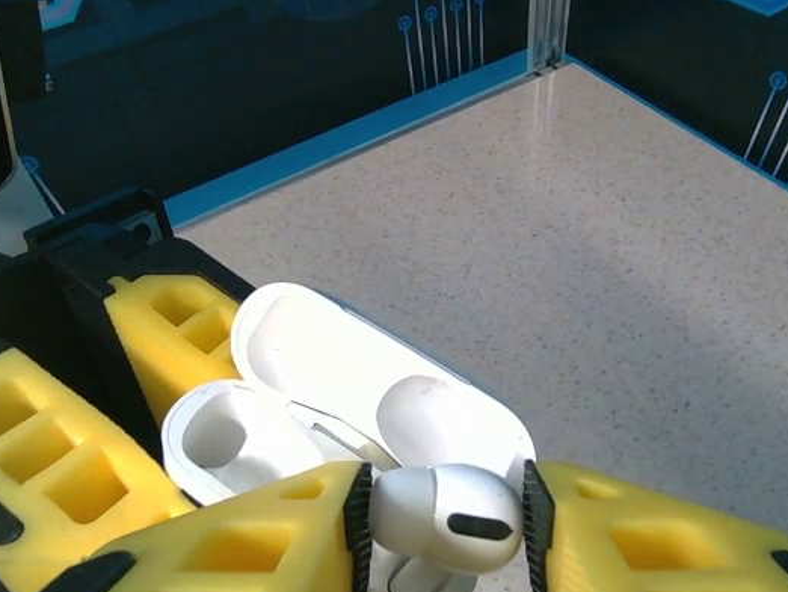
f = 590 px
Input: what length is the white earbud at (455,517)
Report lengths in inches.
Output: It's 0.9 inches long.
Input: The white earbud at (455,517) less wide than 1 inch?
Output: Yes
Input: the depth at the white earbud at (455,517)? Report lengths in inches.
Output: 3.3 inches or so.
